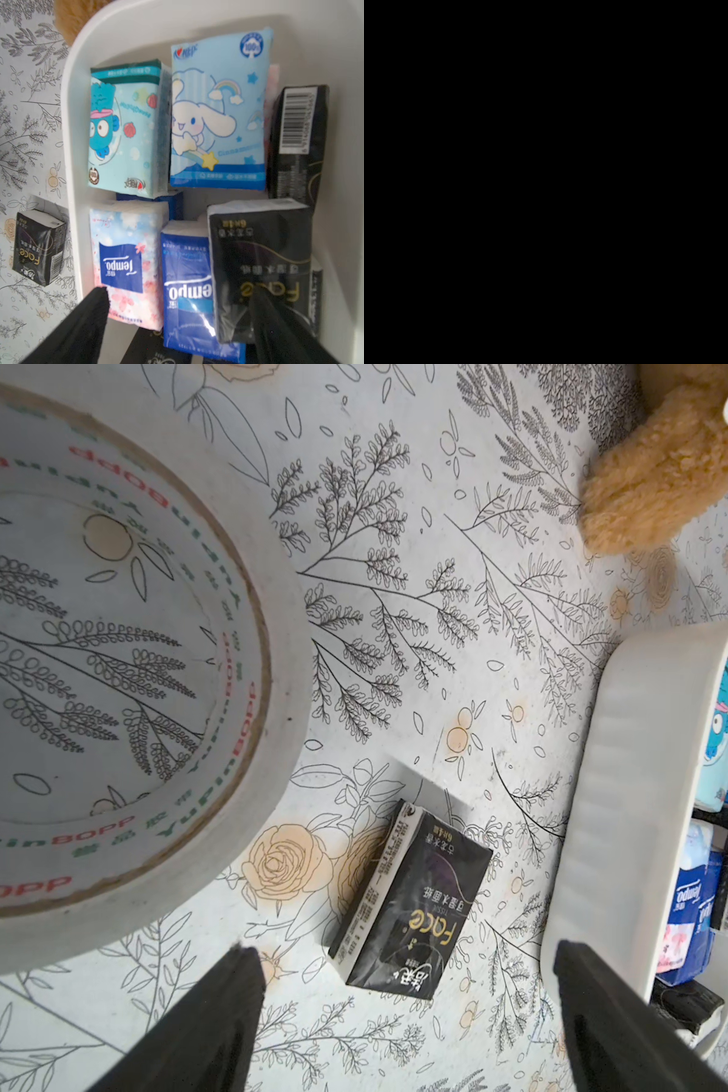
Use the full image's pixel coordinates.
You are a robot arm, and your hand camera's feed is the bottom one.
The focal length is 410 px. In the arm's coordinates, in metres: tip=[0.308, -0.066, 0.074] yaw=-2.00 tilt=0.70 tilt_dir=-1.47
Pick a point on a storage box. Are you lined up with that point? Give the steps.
Storage box: at (629, 806)
Spot straight below the gripper: (292, 858)
Gap right in the picture: about 0.165 m
Gap up in the picture: about -0.003 m
Picture right, in the arm's axes = (cos(yaw), sin(yaw)) = (cos(-2.00), sin(-2.00)) = (-0.416, -0.909)
Picture up, in the arm's axes = (-sin(yaw), cos(yaw)) = (0.909, -0.416)
Move = gap right * picture right + gap up * picture up = 0.165 * (-0.416, -0.909) + (-0.003) * (0.909, -0.416) = (-0.071, -0.149) m
New position = tip + move = (0.308, -0.066) + (-0.071, -0.149) = (0.237, -0.215) m
Length of the move = sqrt((-0.071)^2 + (-0.149)^2) = 0.165 m
Lined up (within 0.02 m)? 0.165 >= 0.02, so no
